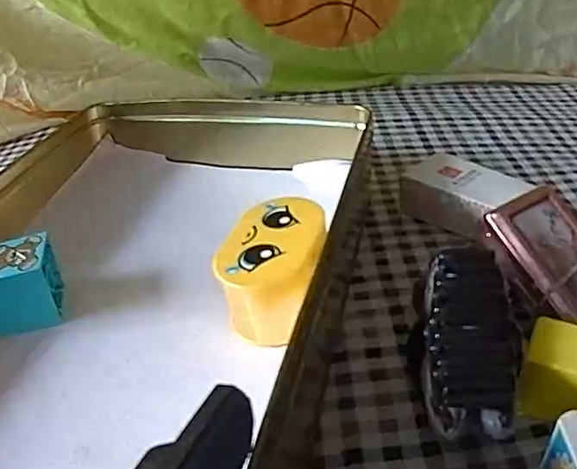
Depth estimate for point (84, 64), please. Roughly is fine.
The camera is 428 millimeters from point (84, 64).

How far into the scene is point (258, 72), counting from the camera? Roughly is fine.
Around 450 millimeters.

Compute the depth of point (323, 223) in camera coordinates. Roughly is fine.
219 millimeters, roughly.

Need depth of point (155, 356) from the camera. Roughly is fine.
Roughly 208 millimeters from the viewpoint.

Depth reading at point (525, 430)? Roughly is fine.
Depth: 164 millimeters.

